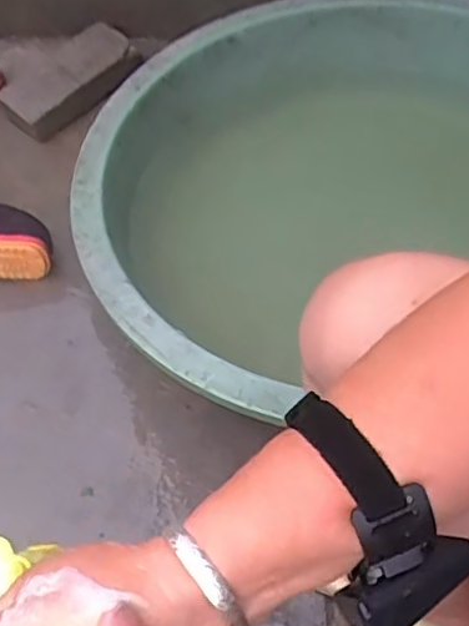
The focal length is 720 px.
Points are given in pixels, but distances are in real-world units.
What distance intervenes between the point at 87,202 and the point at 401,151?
0.556 meters

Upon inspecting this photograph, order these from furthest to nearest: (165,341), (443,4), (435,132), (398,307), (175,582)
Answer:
1. (435,132)
2. (443,4)
3. (165,341)
4. (398,307)
5. (175,582)

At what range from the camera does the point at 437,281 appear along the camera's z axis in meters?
0.398

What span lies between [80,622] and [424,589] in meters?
0.164

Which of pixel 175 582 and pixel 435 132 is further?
pixel 435 132

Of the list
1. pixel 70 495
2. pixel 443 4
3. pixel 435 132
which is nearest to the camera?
pixel 70 495

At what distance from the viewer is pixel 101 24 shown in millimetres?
1219

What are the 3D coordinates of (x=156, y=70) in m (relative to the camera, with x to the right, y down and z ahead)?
(-0.102, -0.318, 0.989)

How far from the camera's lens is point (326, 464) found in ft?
1.028

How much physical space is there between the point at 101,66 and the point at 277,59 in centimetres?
28.6

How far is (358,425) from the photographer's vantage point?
0.318m

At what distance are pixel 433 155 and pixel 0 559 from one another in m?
0.914

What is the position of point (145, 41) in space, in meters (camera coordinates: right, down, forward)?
(-0.149, -0.454, 1.266)

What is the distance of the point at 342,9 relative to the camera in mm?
1020

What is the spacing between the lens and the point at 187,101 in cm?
101.1

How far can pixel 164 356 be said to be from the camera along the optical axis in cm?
74.4

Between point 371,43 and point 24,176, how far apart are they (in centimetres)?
56.5

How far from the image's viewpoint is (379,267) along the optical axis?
0.422 metres

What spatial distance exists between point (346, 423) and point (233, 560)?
0.078 meters

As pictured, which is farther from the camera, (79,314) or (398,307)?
(79,314)

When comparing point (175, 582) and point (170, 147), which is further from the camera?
point (170, 147)

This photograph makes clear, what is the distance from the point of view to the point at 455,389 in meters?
0.309

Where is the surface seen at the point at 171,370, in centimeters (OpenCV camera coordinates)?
(-6.5, 6.0, 74.5)
